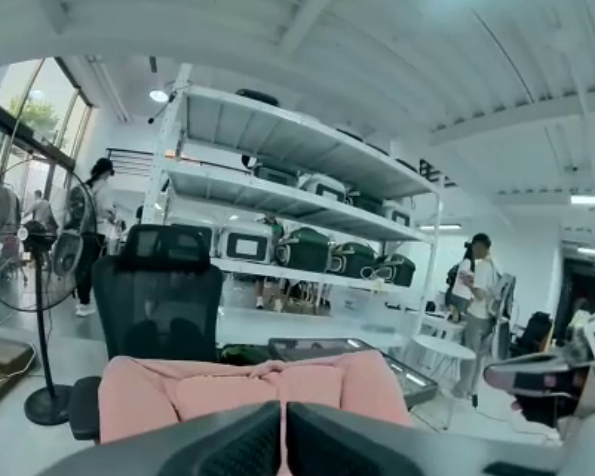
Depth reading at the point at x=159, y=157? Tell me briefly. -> Roughly 944 millimetres.
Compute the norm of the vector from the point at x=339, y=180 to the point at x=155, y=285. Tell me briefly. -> roughly 1711 millimetres
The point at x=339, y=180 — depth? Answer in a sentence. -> That's 2030 millimetres.
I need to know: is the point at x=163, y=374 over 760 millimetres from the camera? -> No
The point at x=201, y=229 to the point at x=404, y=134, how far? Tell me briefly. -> roughly 2395 millimetres
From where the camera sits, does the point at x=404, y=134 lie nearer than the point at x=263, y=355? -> No
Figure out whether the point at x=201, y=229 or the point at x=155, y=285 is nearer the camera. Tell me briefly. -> Looks like the point at x=155, y=285.
